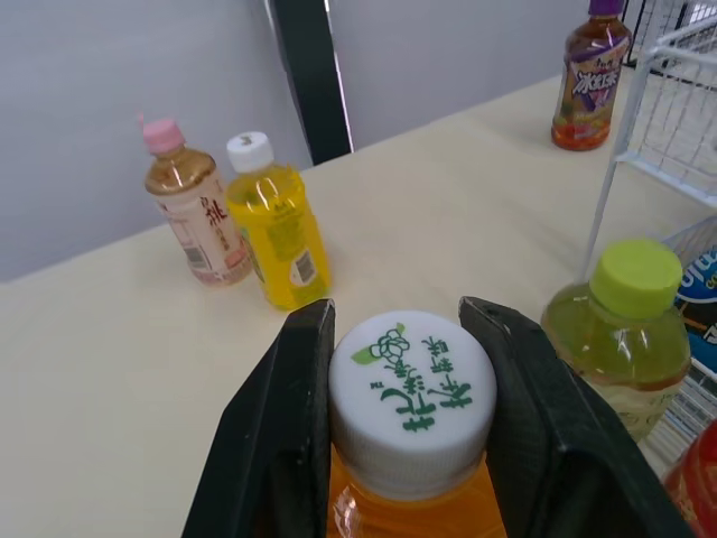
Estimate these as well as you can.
Query: Does pixel (x=438, y=322) or pixel (x=641, y=381) sit farther from the camera?
Result: pixel (x=641, y=381)
Query: Does pixel (x=276, y=349) or pixel (x=658, y=401) sit farther from the camera?
Result: pixel (x=658, y=401)
Query: Does pixel (x=269, y=355) or pixel (x=180, y=189) sit farther from the camera?
Result: pixel (x=180, y=189)
Query: What's the depth of pixel (x=343, y=275) in this frame?
Result: roughly 0.418 metres
Query: Q: distance between pixel (x=269, y=355) and pixel (x=343, y=275)?
Result: roughly 0.343 metres
